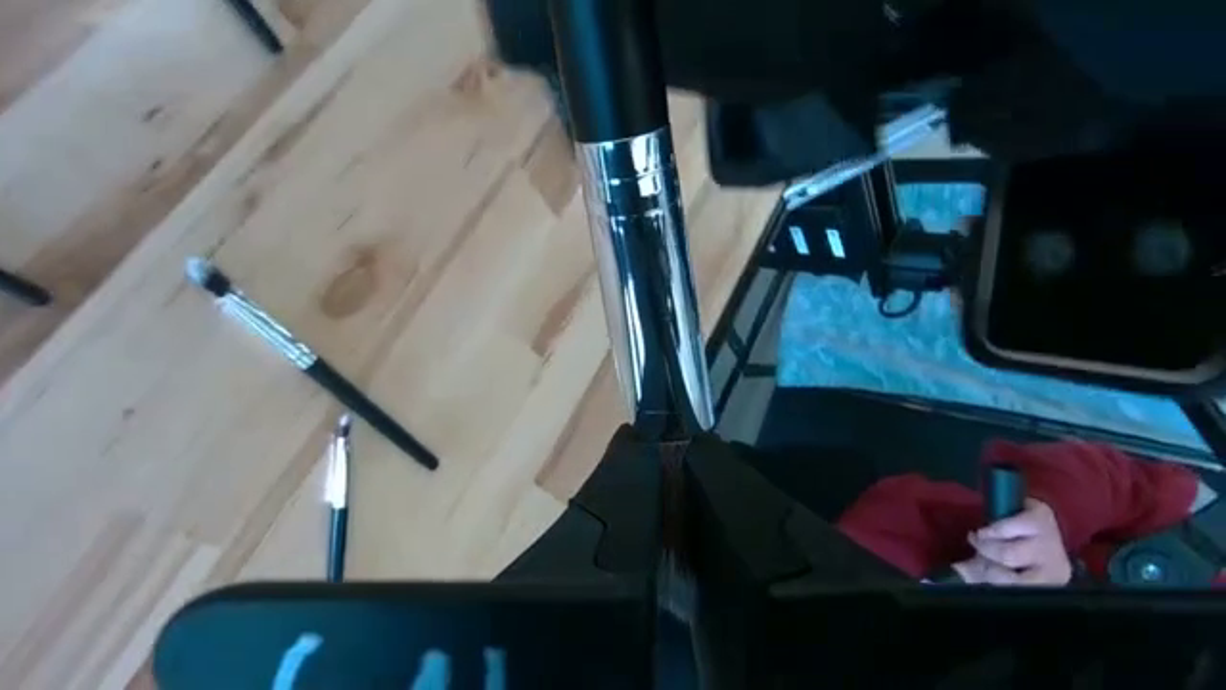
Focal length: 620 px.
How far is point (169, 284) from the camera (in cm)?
20.4
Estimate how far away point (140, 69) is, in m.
0.188
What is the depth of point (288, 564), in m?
0.254
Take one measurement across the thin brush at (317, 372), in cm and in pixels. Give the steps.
Real size ≈ 13.4 cm
Opposite edges: (188, 263), (430, 468)
Size in the image = sqrt((430 - 188)^2 + (468 - 263)^2) = 317 px
